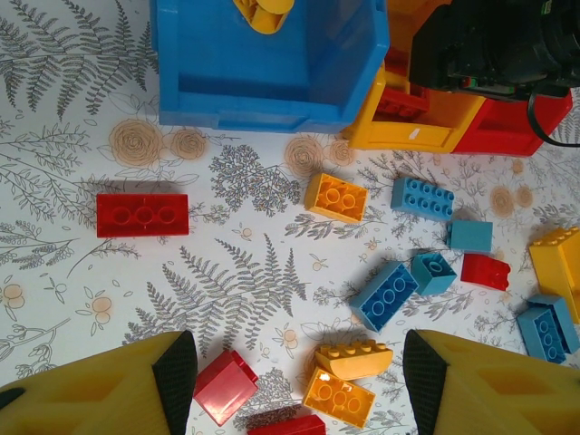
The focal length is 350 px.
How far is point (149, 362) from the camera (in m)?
0.07
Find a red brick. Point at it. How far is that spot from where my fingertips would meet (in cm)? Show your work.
Where the fingertips would meet: pixel (299, 347), depth ≈ 9.4 cm
Red brick: pixel (143, 215), depth ≈ 26.5 cm
Forward = object depth − fingertip depth = 26.5 − 9.4 = 17.1 cm
Right of the fingertips ≈ -11.4 cm
Down from the fingertips ≈ -3.7 cm
Straight-line distance = √(forward² + right² + down²) = √(17.1² + (-11.4)² + (-3.7)²) = 20.9 cm
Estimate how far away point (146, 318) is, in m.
0.28
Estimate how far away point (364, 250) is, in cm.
35.1
